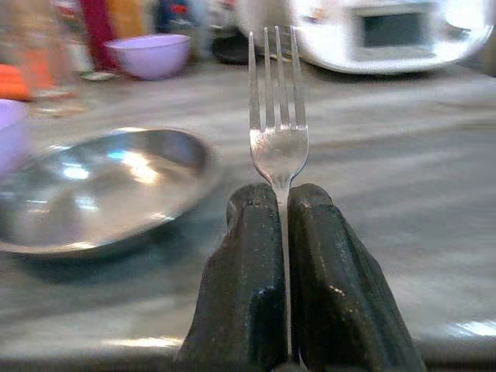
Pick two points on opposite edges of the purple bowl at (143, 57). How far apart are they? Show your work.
Physical span ~ 12.8 cm
Opposite edges: (117, 60), (188, 54)
Span in the image = sqrt((188 - 117)**2 + (60 - 54)**2) = 71 px
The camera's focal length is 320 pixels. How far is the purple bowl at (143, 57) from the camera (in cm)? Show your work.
Depth = focal length * physical span / span in the image = 320 * 12.8 / 71 = 57.7 cm
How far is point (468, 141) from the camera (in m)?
0.28
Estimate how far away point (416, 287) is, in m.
0.15
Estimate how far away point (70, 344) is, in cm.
14.5
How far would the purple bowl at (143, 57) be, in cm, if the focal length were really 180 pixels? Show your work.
Depth = focal length * physical span / span in the image = 180 * 12.8 / 71 = 32.5 cm
